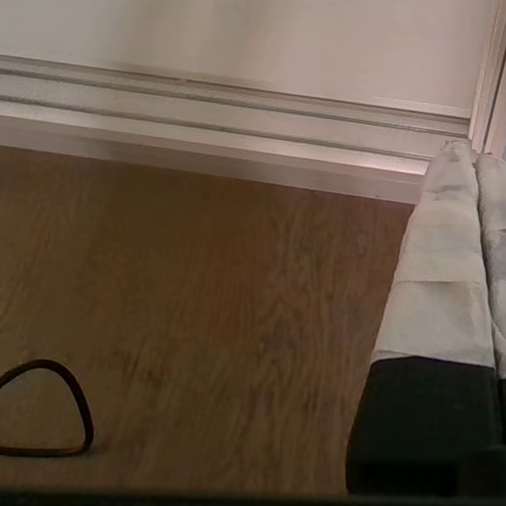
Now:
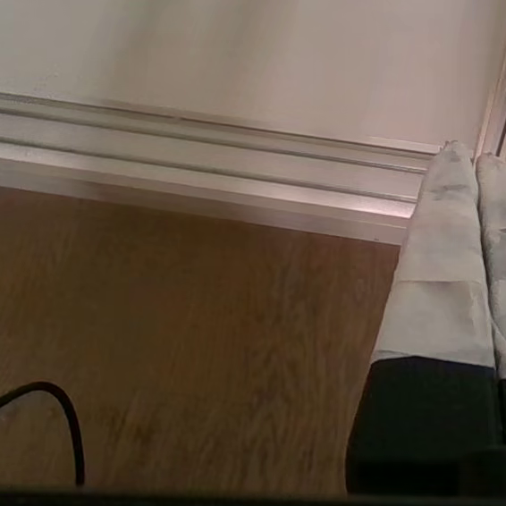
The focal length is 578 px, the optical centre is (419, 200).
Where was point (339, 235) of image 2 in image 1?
[342, 192]
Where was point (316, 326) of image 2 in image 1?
[320, 277]
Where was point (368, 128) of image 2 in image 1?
[370, 88]
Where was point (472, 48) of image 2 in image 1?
[469, 14]
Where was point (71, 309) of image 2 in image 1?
[84, 262]
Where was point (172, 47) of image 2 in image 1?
[180, 13]
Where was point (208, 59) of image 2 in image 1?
[215, 24]
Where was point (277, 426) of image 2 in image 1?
[283, 370]
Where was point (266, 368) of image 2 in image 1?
[273, 316]
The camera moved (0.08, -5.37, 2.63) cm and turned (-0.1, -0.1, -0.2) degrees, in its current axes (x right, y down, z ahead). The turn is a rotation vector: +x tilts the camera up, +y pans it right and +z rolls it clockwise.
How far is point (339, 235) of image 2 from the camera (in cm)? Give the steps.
Same point in image 1: (342, 192)
Lens distortion: small
Without the rotation = (342, 192) rotated by (0.1, 0.1, 0.2) degrees = (343, 191)
Shift in y = 191 - 235 = -44 px
Pixels from centre = 191 - 200 = -9 px
Depth = (focal length * move down - pixels from centre * move ahead) / shift = (578 * (-5.37) - (-9) * 2.63) / (-44) = (-3103.86 - (-23.67)) / (-44) = -3080.19 / (-44) = 70.0 cm
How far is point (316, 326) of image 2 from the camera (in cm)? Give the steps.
Same point in image 1: (320, 277)
Lens distortion: small
Without the rotation = (320, 277) rotated by (0.1, 0.1, 0.2) degrees = (321, 276)
Shift in y = 276 - 326 = -50 px
Pixels from centre = 276 - 200 = 76 px
Depth = (focal length * move down - pixels from centre * move ahead) / shift = (578 * (-5.37) - 76 * 2.63) / (-50) = (-3103.86 - 199.88) / (-50) = -3303.74 / (-50) = 66.1 cm
